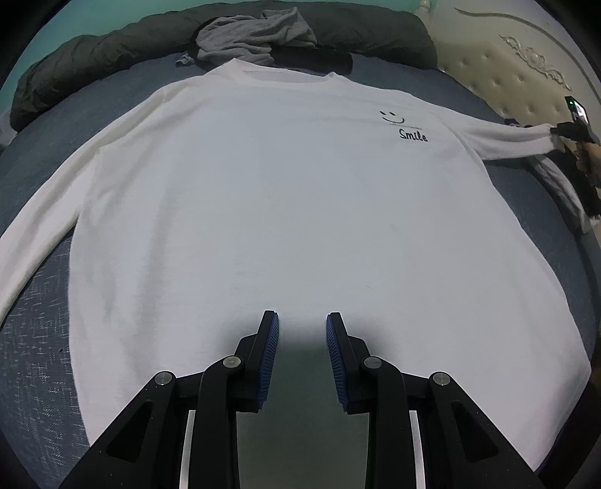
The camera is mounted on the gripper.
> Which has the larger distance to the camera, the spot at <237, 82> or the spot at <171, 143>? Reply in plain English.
The spot at <237, 82> sits farther back.
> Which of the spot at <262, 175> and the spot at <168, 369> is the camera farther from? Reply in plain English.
The farther one is the spot at <262, 175>.
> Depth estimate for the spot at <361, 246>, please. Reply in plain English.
Roughly 15.3 cm.
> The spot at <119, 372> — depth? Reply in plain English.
Estimated at 8.6 cm.
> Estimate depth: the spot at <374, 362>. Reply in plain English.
7.7 cm or so.
